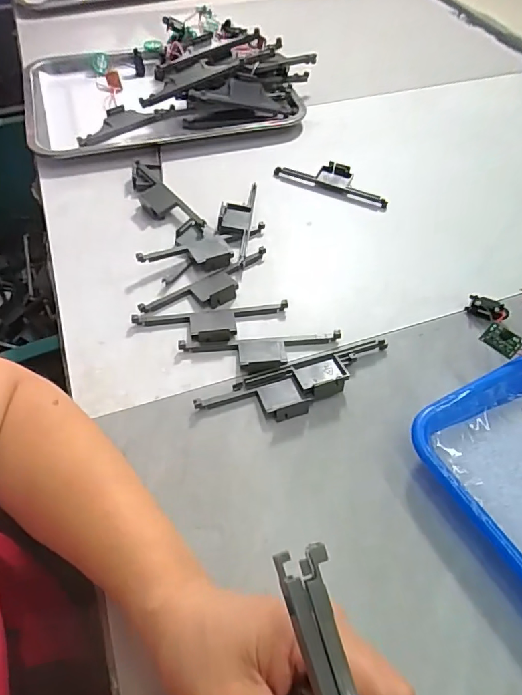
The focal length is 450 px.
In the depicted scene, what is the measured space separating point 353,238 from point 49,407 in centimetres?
35.1

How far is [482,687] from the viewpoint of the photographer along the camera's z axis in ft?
0.85

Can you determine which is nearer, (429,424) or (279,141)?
(429,424)

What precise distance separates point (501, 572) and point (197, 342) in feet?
0.91

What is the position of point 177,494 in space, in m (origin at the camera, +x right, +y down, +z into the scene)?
(-0.059, 0.103, 0.320)

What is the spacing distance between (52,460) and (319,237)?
0.35 meters

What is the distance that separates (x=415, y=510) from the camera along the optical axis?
31.9 centimetres

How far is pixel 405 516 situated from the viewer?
31.6cm

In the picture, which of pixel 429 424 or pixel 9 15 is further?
pixel 9 15

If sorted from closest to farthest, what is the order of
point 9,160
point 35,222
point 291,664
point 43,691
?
1. point 291,664
2. point 43,691
3. point 9,160
4. point 35,222

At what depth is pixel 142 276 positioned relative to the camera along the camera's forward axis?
0.45 m

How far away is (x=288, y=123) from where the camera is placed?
0.60m

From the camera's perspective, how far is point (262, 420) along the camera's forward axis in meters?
0.36

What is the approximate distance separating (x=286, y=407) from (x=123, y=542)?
0.15 metres

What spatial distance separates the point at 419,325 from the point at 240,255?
187 mm

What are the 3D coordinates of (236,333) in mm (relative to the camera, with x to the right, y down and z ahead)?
(-21, -12, 400)

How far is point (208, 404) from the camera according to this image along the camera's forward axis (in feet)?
1.18

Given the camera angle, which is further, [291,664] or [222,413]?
[222,413]

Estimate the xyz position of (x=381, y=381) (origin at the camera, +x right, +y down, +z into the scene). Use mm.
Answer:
(101, 28, 382)

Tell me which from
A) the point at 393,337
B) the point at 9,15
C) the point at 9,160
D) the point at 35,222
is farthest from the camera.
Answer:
the point at 9,15

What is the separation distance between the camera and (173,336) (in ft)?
1.33

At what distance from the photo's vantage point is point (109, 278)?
44.3 cm

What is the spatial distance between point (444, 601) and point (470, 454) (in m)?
0.10
